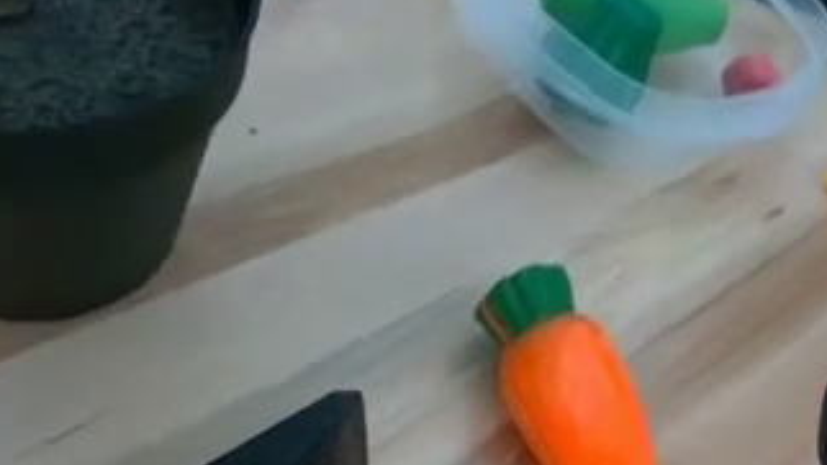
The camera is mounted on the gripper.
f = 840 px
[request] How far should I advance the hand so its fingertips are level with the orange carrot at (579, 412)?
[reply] Something like 12.7 cm.
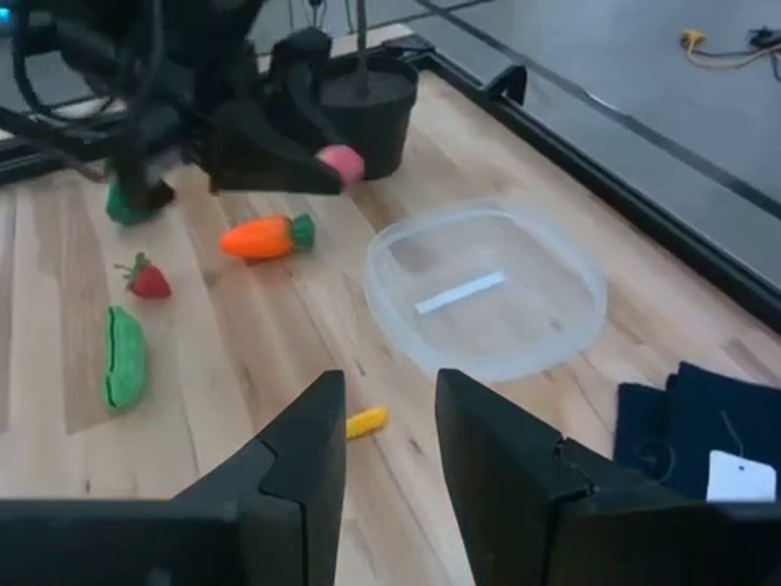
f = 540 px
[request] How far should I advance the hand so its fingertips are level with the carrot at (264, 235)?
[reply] Something like 39.4 cm.
